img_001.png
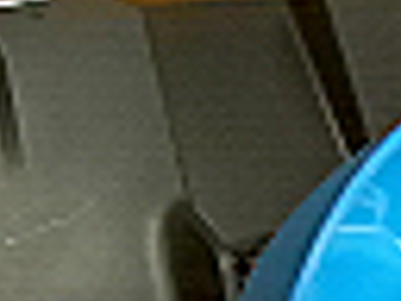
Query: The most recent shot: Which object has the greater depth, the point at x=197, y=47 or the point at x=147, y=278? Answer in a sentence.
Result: Ranking the point at x=197, y=47 and the point at x=147, y=278 by depth, the farther comes out as the point at x=197, y=47.
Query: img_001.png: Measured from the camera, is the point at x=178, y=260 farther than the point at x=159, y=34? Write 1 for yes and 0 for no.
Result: 0
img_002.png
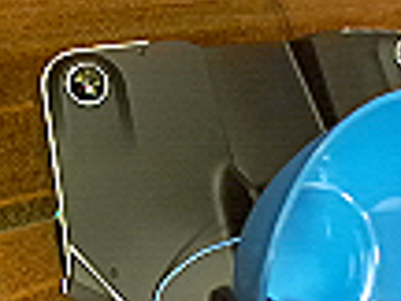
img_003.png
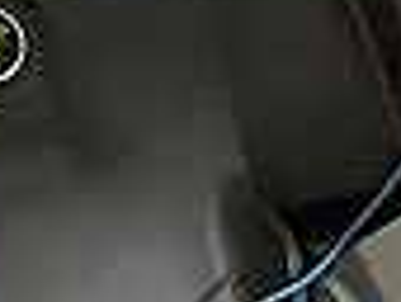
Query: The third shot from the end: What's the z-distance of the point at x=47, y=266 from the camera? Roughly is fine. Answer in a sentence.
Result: Seen from the camera, the point at x=47, y=266 lies at a depth of 40 cm.
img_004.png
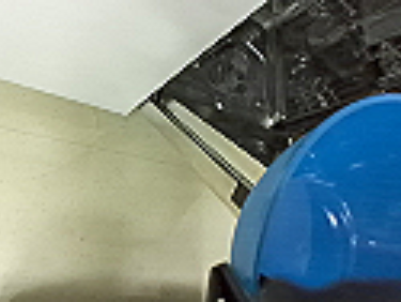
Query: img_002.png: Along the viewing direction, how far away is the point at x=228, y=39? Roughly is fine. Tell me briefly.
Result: The point at x=228, y=39 sits 85 cm from the camera.
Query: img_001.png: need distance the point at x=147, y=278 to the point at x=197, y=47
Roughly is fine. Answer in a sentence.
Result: A straight line from the point at x=147, y=278 to the point at x=197, y=47 would be 24 cm long.
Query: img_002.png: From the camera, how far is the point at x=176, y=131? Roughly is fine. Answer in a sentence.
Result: The point at x=176, y=131 lies at roughly 49 cm from the camera.
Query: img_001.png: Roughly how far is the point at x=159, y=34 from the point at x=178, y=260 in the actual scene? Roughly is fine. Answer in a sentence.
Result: The distance separating the point at x=159, y=34 and the point at x=178, y=260 is roughly 23 cm.
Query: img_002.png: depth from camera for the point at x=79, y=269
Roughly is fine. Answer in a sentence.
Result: The z-distance from the camera to the point at x=79, y=269 is 38 cm.
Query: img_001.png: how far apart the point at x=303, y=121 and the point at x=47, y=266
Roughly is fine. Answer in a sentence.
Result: Going straight from the point at x=303, y=121 to the point at x=47, y=266 covers 29 cm.
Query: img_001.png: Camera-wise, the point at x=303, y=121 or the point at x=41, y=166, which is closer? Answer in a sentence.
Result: Comparing how far the point at x=303, y=121 and the point at x=41, y=166 are from the camera, the nearer is the point at x=41, y=166.
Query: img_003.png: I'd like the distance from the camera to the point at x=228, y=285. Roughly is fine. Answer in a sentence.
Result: The camera sees the point at x=228, y=285 at a depth of 32 cm.
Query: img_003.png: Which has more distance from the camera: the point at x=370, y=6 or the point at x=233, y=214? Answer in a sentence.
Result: Between the point at x=233, y=214 and the point at x=370, y=6, the object deeper in the scene is the point at x=370, y=6.
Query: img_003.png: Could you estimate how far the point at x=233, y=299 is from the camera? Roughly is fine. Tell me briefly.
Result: The depth of the point at x=233, y=299 is 32 cm.
